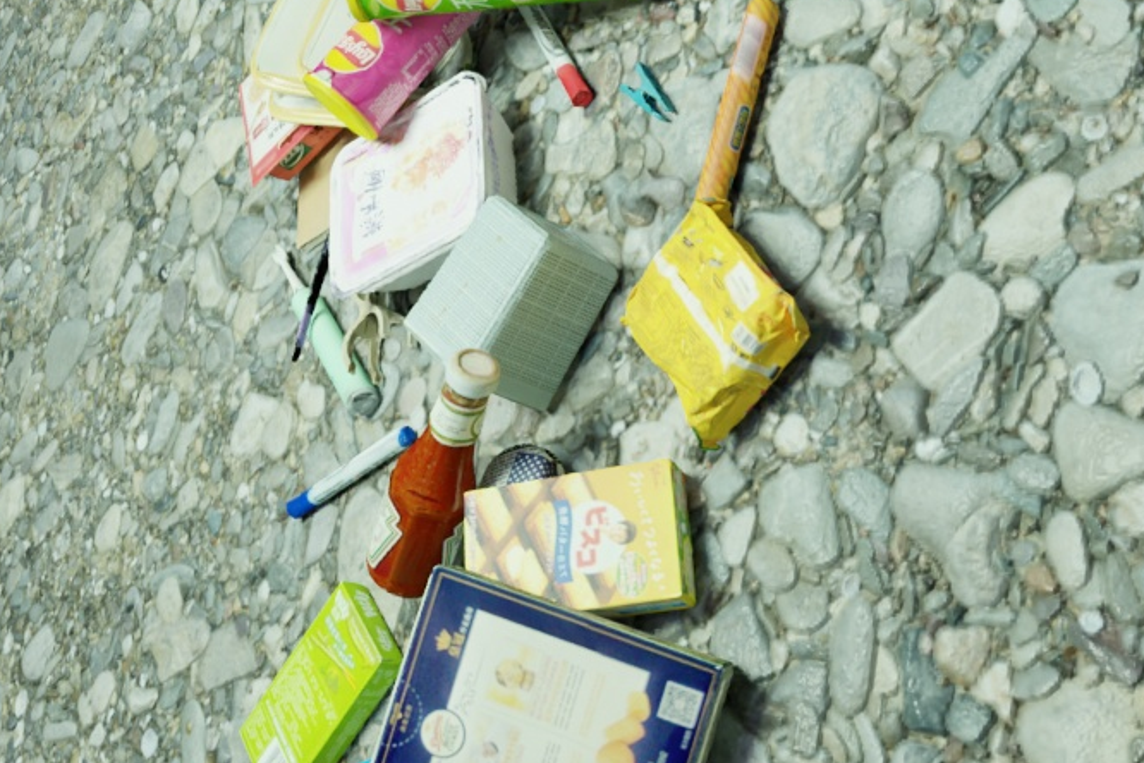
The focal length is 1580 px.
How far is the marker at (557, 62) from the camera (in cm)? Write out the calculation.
Edges: (527, 6), (587, 106)
Real size across the view ≈ 8.7 cm
Size in pixels = √((587 - 527)² + (106 - 6)²) = 117 px
Depth = focal length × real size / size in pixels = 1580 × 8.7 / 117 = 117.5 cm
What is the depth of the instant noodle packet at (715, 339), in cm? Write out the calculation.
Edges: (646, 265), (771, 384)
Real size across the view ≈ 10.5 cm
Size in pixels = √((771 - 646)² + (384 - 265)²) = 173 px
Depth = focal length × real size / size in pixels = 1580 × 10.5 / 173 = 95.9 cm
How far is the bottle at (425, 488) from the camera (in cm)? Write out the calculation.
Edges: (477, 348), (389, 594)
Real size across the view ≈ 17.3 cm
Size in pixels = √((477 - 389)² + (594 - 348)²) = 261 px
Depth = focal length × real size / size in pixels = 1580 × 17.3 / 261 = 104.7 cm
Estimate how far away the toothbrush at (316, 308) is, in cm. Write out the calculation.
Edges: (287, 250), (351, 412)
Real size across the view ≈ 14.3 cm
Size in pixels = √((351 - 287)² + (412 - 250)²) = 174 px
Depth = focal length × real size / size in pixels = 1580 × 14.3 / 174 = 129.9 cm
